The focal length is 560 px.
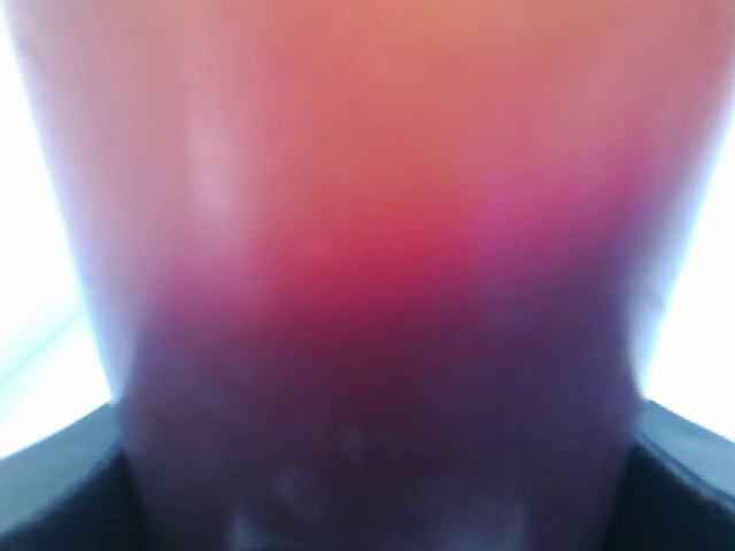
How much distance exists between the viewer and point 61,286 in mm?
503

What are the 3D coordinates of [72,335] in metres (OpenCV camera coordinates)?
(-0.279, 0.082, 0.545)

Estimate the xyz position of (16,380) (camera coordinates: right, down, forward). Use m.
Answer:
(-0.320, 0.120, 0.524)

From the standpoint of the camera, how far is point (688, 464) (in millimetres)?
72

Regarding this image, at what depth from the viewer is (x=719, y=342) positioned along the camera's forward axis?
0.31 metres

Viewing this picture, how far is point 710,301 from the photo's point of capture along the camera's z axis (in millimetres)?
322

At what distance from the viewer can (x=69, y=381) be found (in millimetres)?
511

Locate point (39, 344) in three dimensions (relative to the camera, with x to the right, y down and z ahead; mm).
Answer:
(-297, 87, 521)

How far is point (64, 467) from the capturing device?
7.0 cm

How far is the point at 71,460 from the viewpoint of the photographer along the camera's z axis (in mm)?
72

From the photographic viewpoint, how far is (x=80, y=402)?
19.14 inches

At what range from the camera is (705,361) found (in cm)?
30.3
